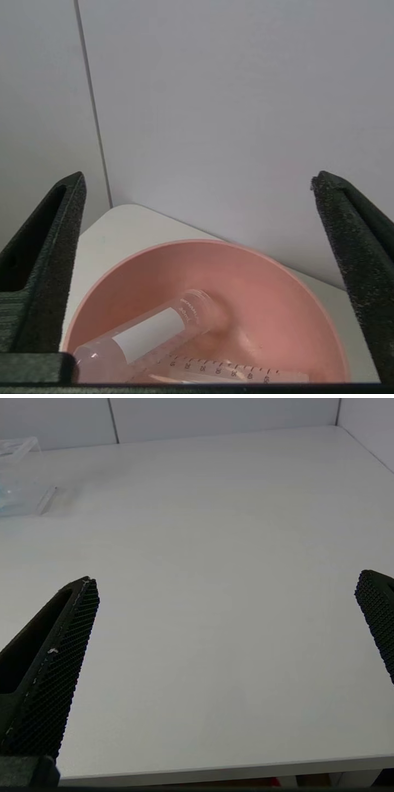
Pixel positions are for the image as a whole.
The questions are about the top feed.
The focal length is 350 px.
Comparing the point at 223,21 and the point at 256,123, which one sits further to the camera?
the point at 256,123

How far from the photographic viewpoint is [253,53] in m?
0.23

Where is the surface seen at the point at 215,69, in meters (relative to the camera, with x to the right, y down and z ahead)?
(0.012, -0.088, 0.244)

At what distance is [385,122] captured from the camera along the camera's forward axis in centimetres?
21.5

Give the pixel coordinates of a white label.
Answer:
(149, 332)

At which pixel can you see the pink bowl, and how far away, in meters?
(273, 284), 0.242 meters

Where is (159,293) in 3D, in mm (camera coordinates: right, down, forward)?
(-28, 70, 255)

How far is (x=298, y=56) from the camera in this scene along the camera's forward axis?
214 millimetres

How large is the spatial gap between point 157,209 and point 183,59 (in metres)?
0.17

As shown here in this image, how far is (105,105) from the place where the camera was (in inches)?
12.23

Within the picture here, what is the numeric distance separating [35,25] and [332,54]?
0.24m

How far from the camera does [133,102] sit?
29.5 cm

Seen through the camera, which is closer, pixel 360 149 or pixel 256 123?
pixel 360 149

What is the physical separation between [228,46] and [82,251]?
0.757 feet

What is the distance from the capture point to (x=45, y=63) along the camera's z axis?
1.022 ft

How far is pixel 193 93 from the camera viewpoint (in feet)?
0.86

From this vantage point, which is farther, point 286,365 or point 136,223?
point 136,223

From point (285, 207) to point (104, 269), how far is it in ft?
0.56

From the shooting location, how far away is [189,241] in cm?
25.1
